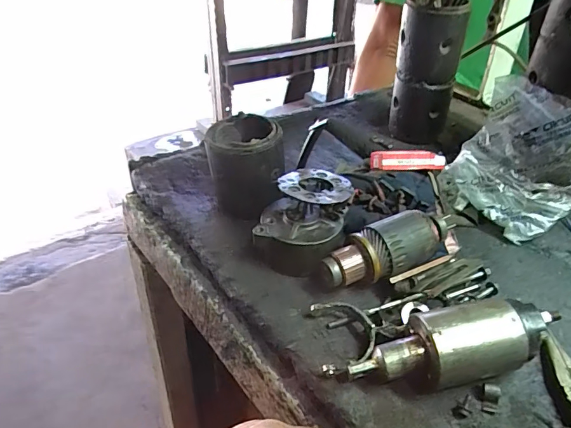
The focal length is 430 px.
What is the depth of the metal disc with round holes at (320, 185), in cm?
41.2
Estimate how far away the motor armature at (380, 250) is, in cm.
40.2
